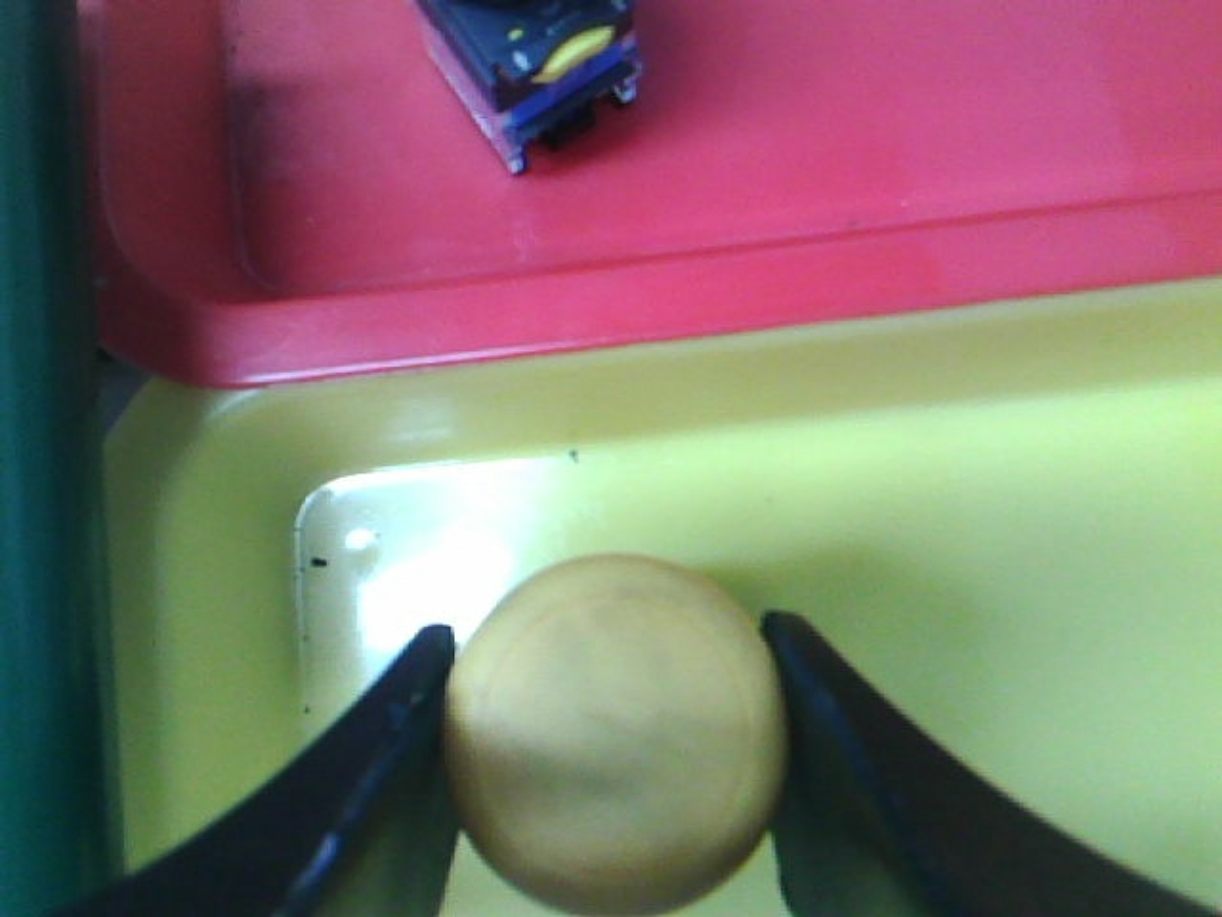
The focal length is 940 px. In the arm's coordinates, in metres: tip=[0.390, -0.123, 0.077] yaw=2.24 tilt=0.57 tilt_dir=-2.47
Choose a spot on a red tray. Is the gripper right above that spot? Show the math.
Red tray: at (821, 161)
Going straight down, the gripper lands at: (629, 694)
Offset right in the picture ≈ 0.042 m
Offset up in the picture ≈ 0.102 m
Picture right, in the arm's axes = (cos(yaw), sin(yaw)) = (cos(2.24), sin(2.24)) = (-0.620, 0.784)
Picture up, in the arm's axes = (-sin(yaw), cos(yaw)) = (-0.784, -0.620)
Move = offset right × picture right + offset up × picture up = 0.042 × (-0.620, 0.784) + 0.102 × (-0.784, -0.620) = (-0.106, -0.030) m
Target = tip + move = (0.390, -0.123) + (-0.106, -0.030) = (0.284, -0.153) m
Distance to move = √((-0.106)² + (-0.030)²) = 0.110 m
Lined up (within 0.02 m)? 0.110 ≥ 0.02, so no
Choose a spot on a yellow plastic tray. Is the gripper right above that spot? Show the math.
Yellow plastic tray: at (978, 488)
Going straight down, the gripper lands at: (629, 694)
Offset right in the picture ≈ 0.069 m
Offset up in the picture ≈ 0.034 m
Picture right, in the arm's axes = (cos(yaw), sin(yaw)) = (cos(2.24), sin(2.24)) = (-0.620, 0.784)
Picture up, in the arm's axes = (-sin(yaw), cos(yaw)) = (-0.784, -0.620)
Move = offset right × picture right + offset up × picture up = 0.069 × (-0.620, 0.784) + 0.034 × (-0.784, -0.620) = (-0.069, 0.033) m
Target = tip + move = (0.390, -0.123) + (-0.069, 0.033) = (0.321, -0.090) m
Distance to move = √((-0.069)² + 0.033²) = 0.076 m
Lined up (within 0.02 m)? 0.076 ≥ 0.02, so no
